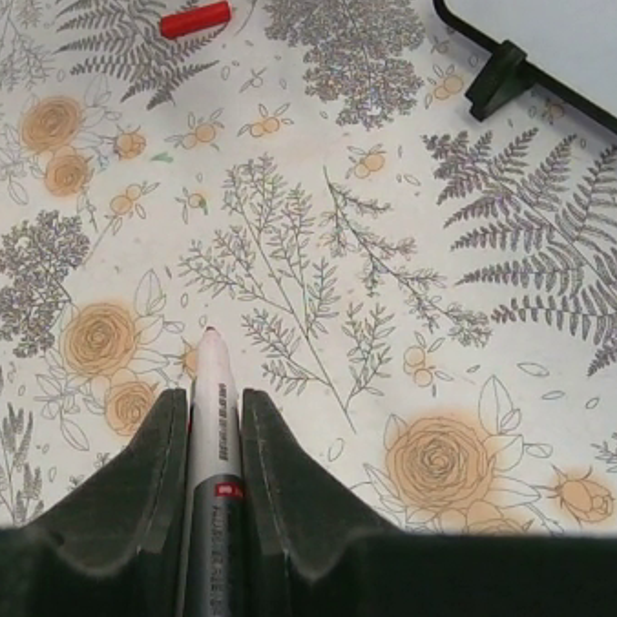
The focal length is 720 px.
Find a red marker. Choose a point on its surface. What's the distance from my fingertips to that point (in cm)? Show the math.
Where the fingertips would meet: pixel (218, 407), depth ~ 14.9 cm
Red marker: pixel (177, 24), depth ~ 42.1 cm
Ahead = object depth - fingertip depth = 42.1 - 14.9 = 27.2 cm
Right of the fingertips ~ -2.6 cm
Down from the fingertips ~ -19.0 cm
Straight-line distance = sqrt(ahead**2 + right**2 + down**2) = sqrt(27.2**2 + (-2.6)**2 + (-19.0)**2) = 33.3 cm
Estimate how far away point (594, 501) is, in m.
0.279
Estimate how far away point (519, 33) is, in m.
0.334
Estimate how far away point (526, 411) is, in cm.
29.8
